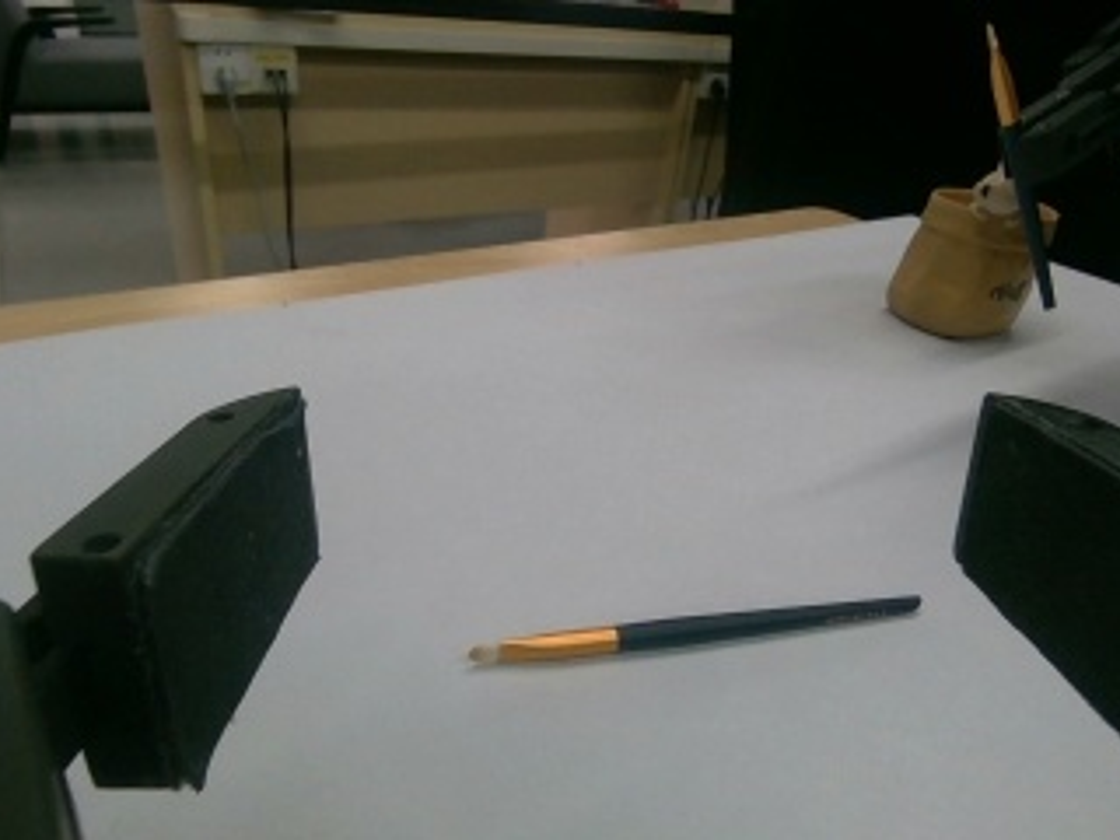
What's the grasp width for the tan bag-shaped pen holder?
3.0 in
Give the depth of the tan bag-shaped pen holder relative to the camera.
17.8 in
